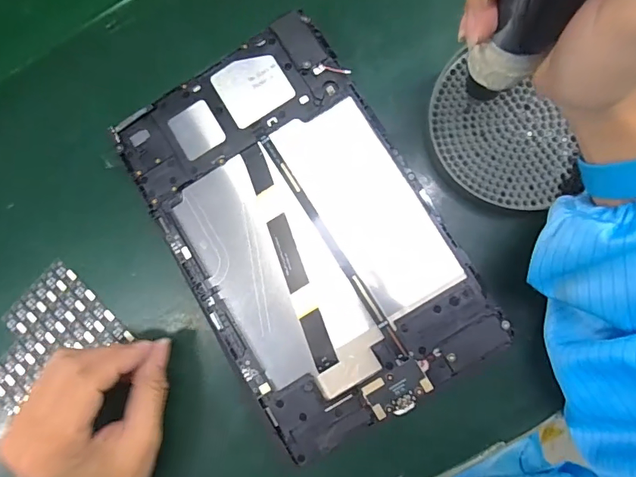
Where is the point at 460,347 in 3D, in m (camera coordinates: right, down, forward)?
(0.082, 0.063, 0.255)

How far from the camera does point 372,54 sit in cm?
29.9

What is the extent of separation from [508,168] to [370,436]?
0.19 metres

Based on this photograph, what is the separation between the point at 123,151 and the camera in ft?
0.93

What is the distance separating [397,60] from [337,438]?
24.4 cm

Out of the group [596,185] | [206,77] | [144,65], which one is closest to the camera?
[596,185]

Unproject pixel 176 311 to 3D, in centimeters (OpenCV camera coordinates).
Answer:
(-9.9, 5.1, 30.4)

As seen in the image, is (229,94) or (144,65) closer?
(229,94)

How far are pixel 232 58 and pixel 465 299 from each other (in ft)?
0.68

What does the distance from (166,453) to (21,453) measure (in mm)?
98

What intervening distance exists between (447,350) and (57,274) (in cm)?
26.6

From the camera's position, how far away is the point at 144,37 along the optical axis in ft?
1.03

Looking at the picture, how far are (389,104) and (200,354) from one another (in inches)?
8.44

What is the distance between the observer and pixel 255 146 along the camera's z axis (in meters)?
0.28

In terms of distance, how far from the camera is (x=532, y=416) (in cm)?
27.4

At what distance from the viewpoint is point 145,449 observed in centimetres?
25.0

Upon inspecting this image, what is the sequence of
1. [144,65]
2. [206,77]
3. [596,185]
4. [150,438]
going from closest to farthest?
[596,185]
[150,438]
[206,77]
[144,65]

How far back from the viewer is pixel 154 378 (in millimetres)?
259

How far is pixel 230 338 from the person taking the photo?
270mm

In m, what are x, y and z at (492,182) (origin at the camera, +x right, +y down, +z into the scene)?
(0.111, -0.035, 0.282)

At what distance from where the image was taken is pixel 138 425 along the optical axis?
0.25 meters

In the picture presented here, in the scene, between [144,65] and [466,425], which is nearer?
[466,425]
